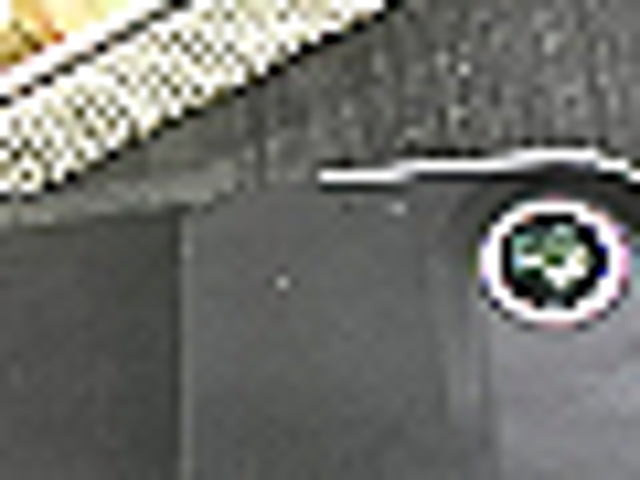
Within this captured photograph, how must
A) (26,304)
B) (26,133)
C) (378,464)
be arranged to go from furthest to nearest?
(26,133), (26,304), (378,464)

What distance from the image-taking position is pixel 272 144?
0.768 m

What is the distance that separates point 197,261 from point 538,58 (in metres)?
0.371

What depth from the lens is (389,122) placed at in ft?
2.469

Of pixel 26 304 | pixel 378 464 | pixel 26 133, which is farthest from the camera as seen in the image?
pixel 26 133

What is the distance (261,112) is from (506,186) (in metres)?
0.359

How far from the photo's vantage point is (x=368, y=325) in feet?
1.463

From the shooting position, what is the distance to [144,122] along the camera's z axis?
763 millimetres

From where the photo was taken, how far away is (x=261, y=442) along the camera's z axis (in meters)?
0.442

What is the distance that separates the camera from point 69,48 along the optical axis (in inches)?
24.41

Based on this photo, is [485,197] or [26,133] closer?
[485,197]

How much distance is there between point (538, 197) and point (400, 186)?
0.200ft

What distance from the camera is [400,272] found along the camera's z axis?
1.472 feet

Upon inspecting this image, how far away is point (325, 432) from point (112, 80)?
349 millimetres

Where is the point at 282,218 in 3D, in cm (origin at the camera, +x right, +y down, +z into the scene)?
(-1.9, -1.1, 47.0)

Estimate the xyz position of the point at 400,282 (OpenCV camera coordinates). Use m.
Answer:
(0.035, 0.020, 0.447)

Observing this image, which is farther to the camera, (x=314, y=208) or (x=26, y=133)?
(x=26, y=133)

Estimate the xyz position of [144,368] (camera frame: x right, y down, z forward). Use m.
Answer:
(-0.096, 0.071, 0.507)

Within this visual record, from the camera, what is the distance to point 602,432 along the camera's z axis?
41.2 centimetres

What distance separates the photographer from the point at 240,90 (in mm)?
782

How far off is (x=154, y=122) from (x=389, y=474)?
433mm

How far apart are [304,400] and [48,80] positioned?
326 millimetres

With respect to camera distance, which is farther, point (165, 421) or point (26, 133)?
point (26, 133)
